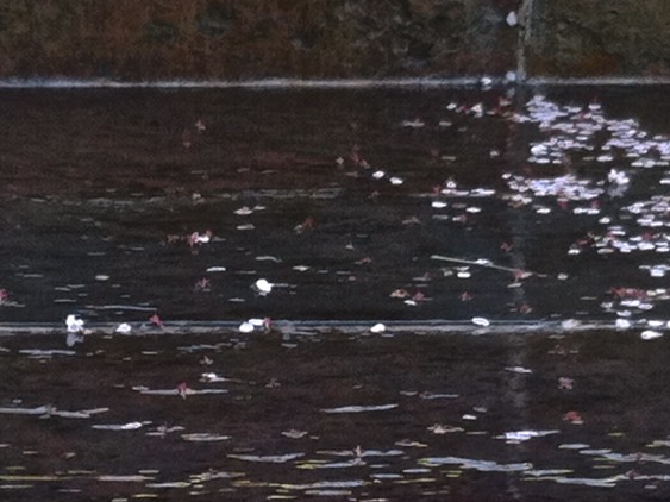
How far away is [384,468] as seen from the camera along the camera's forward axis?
2.83 metres

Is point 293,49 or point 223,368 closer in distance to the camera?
point 223,368

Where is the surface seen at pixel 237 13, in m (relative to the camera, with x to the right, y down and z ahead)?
(-0.32, -0.77, 6.23)

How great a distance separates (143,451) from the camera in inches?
114

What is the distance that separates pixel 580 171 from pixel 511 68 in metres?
1.47

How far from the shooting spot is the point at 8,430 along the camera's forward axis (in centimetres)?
298

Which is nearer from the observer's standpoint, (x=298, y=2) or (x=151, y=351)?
(x=151, y=351)

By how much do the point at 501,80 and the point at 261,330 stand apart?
2.96 meters

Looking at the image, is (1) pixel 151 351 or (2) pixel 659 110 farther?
(2) pixel 659 110

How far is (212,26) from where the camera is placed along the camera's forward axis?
246 inches

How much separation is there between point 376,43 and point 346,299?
2.63m

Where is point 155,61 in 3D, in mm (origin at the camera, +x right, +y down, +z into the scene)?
(-589, -622, 6270)

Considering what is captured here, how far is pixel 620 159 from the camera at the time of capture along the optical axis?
5065mm

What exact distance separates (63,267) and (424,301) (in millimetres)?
799

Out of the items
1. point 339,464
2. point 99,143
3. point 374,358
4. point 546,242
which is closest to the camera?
point 339,464

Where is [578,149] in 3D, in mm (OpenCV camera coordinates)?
(660, -275, 5227)

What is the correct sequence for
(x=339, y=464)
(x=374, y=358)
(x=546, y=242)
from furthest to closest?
1. (x=546, y=242)
2. (x=374, y=358)
3. (x=339, y=464)

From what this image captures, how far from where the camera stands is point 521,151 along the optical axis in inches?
205

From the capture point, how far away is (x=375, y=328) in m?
3.56

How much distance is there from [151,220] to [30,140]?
1.04 metres

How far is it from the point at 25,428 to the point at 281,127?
2.67m

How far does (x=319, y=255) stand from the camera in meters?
4.12

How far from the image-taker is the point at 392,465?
9.31 feet
